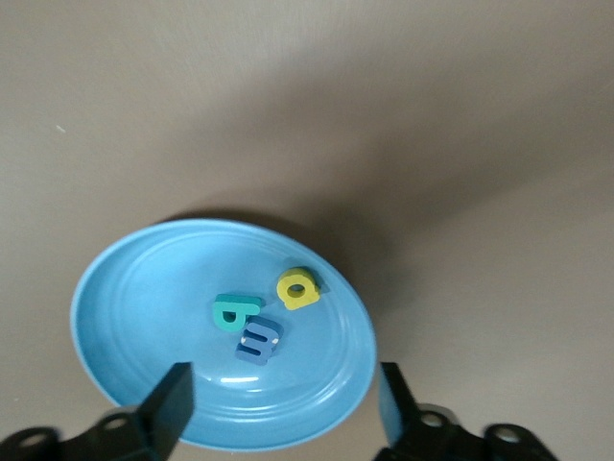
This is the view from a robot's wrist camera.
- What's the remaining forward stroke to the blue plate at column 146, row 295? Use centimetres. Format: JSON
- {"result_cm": 8.4}
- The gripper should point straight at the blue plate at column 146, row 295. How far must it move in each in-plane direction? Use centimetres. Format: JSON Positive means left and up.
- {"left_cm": 9.9, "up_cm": 1.4}
